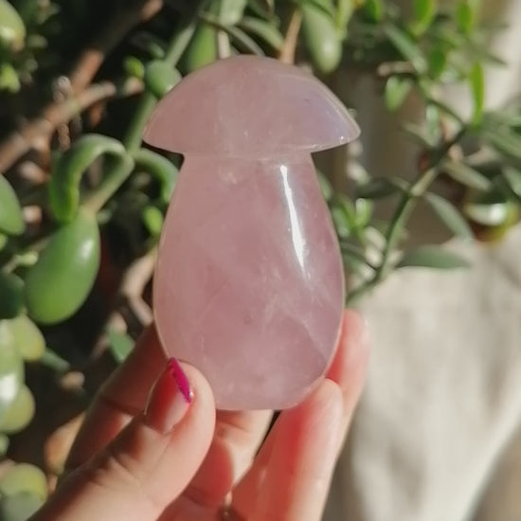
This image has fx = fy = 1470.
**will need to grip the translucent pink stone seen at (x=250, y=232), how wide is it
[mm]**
39 mm.

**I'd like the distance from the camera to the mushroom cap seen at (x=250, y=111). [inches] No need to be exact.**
13 in.

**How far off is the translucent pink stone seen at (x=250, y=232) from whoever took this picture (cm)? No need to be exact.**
34 cm.

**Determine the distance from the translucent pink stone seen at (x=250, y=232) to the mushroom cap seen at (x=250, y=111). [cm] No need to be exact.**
3 cm.

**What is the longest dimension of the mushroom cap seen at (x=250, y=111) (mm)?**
45 mm.

